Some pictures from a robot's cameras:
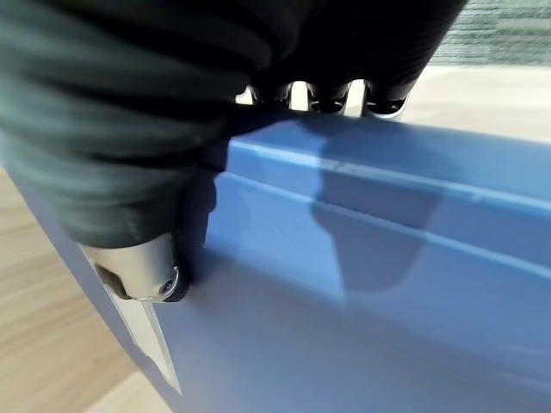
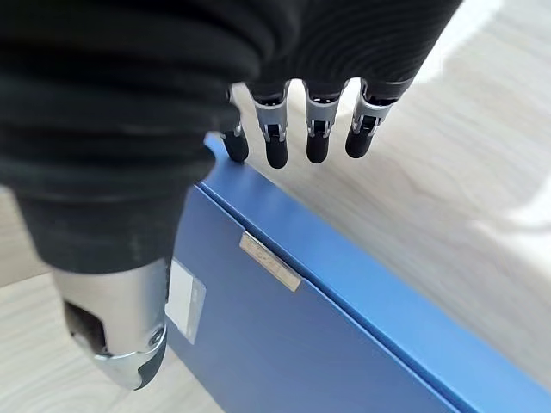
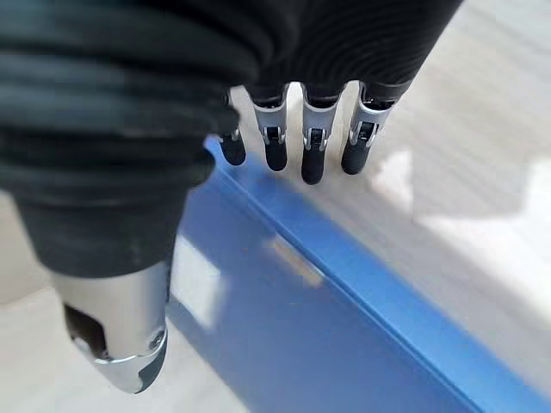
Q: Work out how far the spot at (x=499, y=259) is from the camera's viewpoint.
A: Roughly 0.161 m from the viewpoint.
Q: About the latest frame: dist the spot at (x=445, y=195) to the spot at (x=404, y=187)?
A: Close to 0.023 m.
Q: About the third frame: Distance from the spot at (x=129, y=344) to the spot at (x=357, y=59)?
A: About 0.100 m.
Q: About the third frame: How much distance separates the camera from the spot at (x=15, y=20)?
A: It's 0.037 m away.
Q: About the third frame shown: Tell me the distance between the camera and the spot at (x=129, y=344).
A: Looks like 0.076 m.
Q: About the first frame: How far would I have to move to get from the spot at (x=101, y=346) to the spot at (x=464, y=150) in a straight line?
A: Looks like 0.395 m.
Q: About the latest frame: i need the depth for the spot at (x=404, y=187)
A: About 0.178 m.
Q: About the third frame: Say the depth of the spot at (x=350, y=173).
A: I'd estimate 0.182 m.
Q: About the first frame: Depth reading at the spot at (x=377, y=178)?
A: Approximately 0.053 m.
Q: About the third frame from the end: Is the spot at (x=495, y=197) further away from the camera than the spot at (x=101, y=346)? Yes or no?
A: no
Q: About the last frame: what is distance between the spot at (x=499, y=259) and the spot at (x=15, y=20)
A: My estimate is 0.221 m.
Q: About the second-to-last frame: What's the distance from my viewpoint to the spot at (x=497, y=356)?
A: The camera is 0.124 m from the spot at (x=497, y=356).
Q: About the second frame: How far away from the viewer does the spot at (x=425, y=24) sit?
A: Roughly 0.062 m.
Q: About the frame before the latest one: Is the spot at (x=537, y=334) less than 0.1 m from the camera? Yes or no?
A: no
